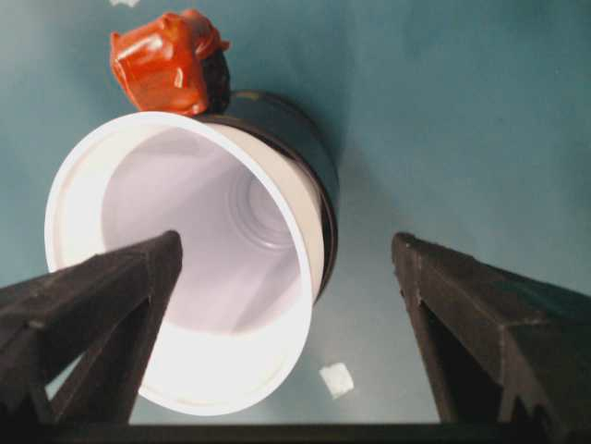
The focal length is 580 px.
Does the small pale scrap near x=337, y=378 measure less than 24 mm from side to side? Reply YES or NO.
YES
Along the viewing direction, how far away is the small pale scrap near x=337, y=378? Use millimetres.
Roughly 265 mm
